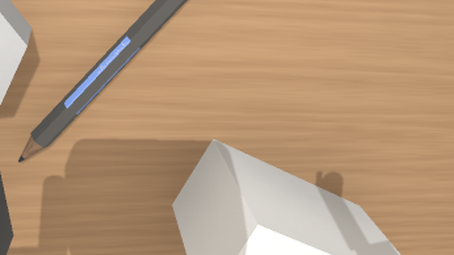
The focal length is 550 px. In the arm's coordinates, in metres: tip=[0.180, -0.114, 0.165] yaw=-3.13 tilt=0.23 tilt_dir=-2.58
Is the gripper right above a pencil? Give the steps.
Pencil: at (122, 51)
Where the gripper would land: (160, 29)
Error right in the picture ≈ -0.014 m
Error up in the picture ≈ -0.004 m
Picture right, in the arm's axes = (cos(yaw), sin(yaw)) = (cos(-3.13), sin(-3.13)) = (-1.000, -0.012)
Picture up, in the arm's axes = (-sin(yaw), cos(yaw)) = (0.012, -1.000)
Move = error right · picture right + error up · picture up = -0.014 · (-1.000, -0.012) + (-0.004) · (0.012, -1.000) = (0.014, 0.004) m
Goal = tip + move = (0.180, -0.114) + (0.014, 0.004) = (0.194, -0.110) m
Length of the move = √(0.014² + 0.004²) = 0.015 m
Lined up (within 0.02 m)? 0.015 < 0.02, so yes
